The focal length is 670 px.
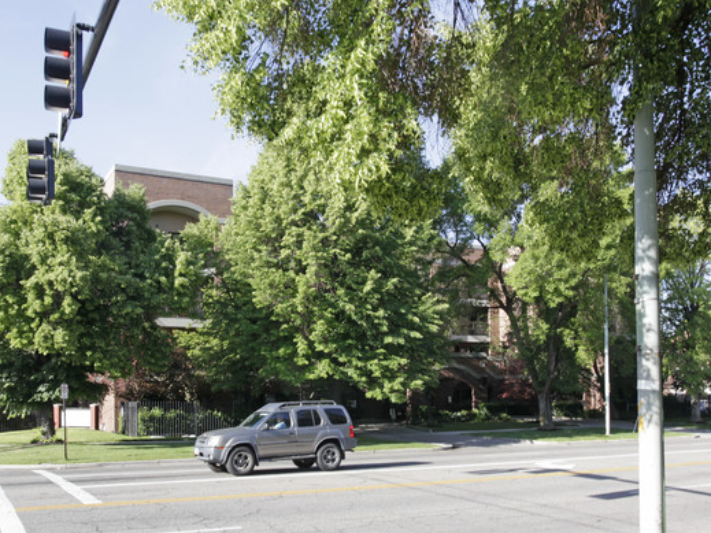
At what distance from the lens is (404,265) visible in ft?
94.6

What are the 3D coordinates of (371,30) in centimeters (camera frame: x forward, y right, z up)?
(709, 17, 250)

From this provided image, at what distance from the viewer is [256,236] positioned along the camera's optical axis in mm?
27451

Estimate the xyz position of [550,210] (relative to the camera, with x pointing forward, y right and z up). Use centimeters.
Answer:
(987, 283, 82)

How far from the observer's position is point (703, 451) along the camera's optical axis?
80.1 feet

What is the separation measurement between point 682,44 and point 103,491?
42.5ft

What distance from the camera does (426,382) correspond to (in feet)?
99.4

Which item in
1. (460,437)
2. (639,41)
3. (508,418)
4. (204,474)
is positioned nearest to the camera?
(639,41)

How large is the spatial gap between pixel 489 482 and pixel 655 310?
1014 centimetres

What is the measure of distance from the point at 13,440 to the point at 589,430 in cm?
2799

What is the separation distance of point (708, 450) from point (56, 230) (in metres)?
24.8

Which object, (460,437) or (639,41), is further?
(460,437)

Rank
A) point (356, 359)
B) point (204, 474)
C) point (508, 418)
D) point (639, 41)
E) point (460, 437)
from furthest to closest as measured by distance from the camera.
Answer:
point (508, 418), point (460, 437), point (356, 359), point (204, 474), point (639, 41)

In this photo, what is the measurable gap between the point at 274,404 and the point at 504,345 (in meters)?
23.8

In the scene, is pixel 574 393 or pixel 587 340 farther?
pixel 574 393

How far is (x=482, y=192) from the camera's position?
9790mm

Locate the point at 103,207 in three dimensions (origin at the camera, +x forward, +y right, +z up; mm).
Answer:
(26531, -10068, 2352)

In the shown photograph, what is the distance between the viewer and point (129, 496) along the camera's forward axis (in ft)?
42.9

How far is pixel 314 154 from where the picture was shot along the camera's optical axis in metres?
8.03

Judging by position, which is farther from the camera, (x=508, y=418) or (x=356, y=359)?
(x=508, y=418)

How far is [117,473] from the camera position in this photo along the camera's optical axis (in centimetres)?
1759

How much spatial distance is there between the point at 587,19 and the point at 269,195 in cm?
2083

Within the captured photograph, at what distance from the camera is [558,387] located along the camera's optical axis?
39.5m
